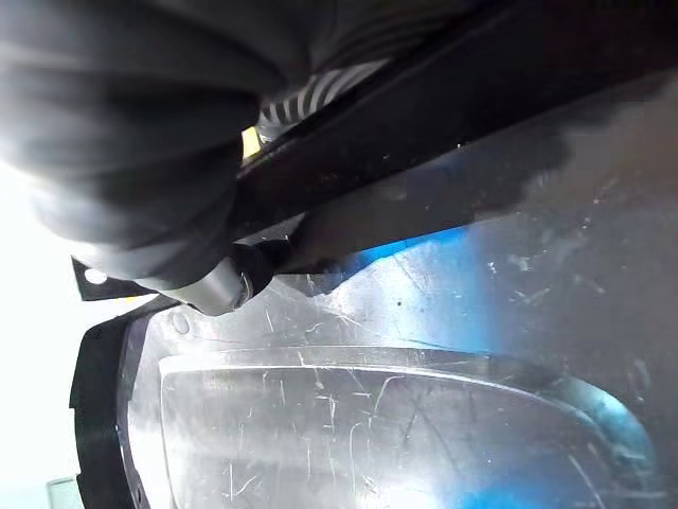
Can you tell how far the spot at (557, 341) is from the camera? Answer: 0.080 m
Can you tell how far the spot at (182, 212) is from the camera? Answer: 0.064 m
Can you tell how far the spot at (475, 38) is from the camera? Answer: 0.063 m
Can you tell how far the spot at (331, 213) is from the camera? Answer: 0.109 m
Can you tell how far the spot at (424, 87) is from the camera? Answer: 0.074 m
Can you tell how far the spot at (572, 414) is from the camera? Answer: 0.080 m
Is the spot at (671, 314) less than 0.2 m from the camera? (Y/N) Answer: Y
